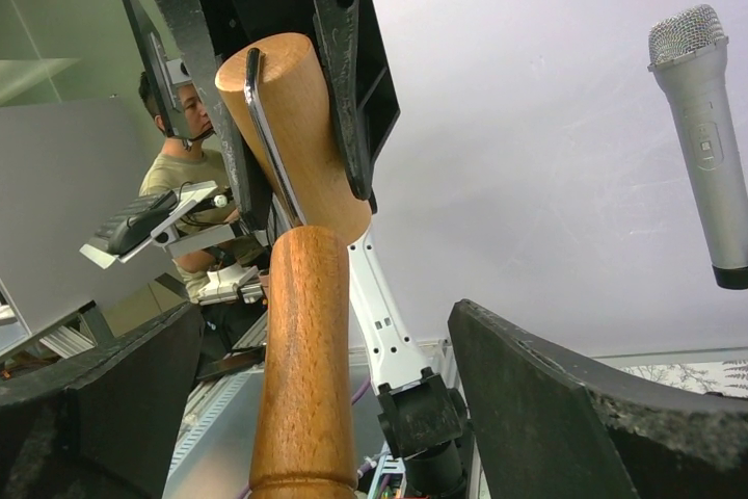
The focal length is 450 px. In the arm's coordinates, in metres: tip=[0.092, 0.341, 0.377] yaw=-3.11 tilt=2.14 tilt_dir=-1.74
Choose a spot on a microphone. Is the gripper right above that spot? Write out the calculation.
Microphone: at (688, 41)
Where the gripper would land: (324, 309)
Error right in the image ≈ 0.293 m
Error up in the image ≈ 0.227 m
Image right, in the arm's axes = (cos(yaw), sin(yaw)) = (cos(-3.11), sin(-3.11)) = (-1.000, -0.032)
Image up, in the arm's axes = (-sin(yaw), cos(yaw)) = (0.032, -1.000)
Move = error right × image right + error up × image up = 0.293 × (-1.000, -0.032) + 0.227 × (0.032, -1.000) = (-0.286, -0.236) m
Goal = tip + move = (0.092, 0.341) + (-0.286, -0.236) = (-0.194, 0.105) m
Distance to move = √((-0.286)² + (-0.236)²) = 0.371 m
Lined up (within 0.02 m)? 0.371 ≥ 0.02, so no
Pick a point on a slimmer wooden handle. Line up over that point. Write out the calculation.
Slimmer wooden handle: at (302, 468)
Where the gripper would land: (324, 309)
Error right in the image ≈ -0.011 m
Error up in the image ≈ -0.050 m
Image right, in the arm's axes = (cos(yaw), sin(yaw)) = (cos(-3.11), sin(-3.11)) = (-1.000, -0.032)
Image up, in the arm's axes = (-sin(yaw), cos(yaw)) = (0.032, -1.000)
Move = error right × image right + error up × image up = -0.011 × (-1.000, -0.032) + (-0.050) × (0.032, -1.000) = (0.009, 0.050) m
Goal = tip + move = (0.092, 0.341) + (0.009, 0.050) = (0.101, 0.391) m
Distance to move = √(0.009² + 0.050²) = 0.051 m
Lined up to begin with (within 0.02 m)? 0.051 ≥ 0.02, so no
